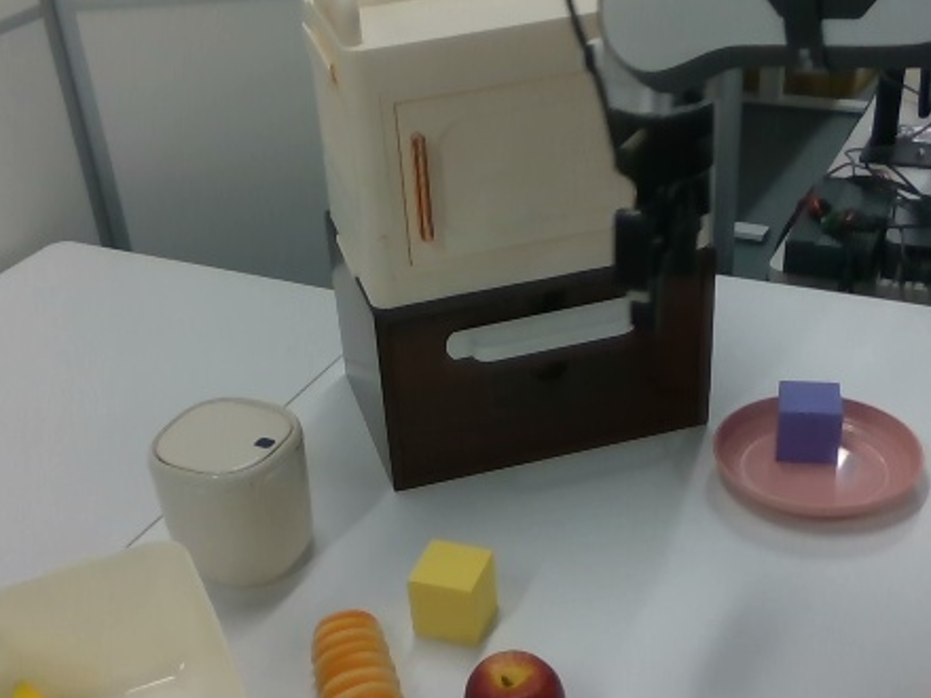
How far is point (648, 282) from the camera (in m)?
0.95
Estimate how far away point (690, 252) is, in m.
1.06
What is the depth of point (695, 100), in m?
0.91
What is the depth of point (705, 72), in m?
0.77
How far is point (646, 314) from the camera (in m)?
0.99
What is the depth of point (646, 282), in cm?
95.2
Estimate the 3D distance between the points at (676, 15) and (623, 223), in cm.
21.4
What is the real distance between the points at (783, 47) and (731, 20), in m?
0.04
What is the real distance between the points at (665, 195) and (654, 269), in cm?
5.5
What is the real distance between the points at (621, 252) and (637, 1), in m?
0.23
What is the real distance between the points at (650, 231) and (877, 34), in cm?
27.6
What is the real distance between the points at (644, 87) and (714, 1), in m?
0.17
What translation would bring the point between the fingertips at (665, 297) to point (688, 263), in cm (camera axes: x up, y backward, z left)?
3.0, -2.4, -2.4
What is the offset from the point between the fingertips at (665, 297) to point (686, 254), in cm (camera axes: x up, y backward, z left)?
3.6, -2.1, -2.1
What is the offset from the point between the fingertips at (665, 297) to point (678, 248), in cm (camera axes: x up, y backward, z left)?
4.2, -2.2, -1.4
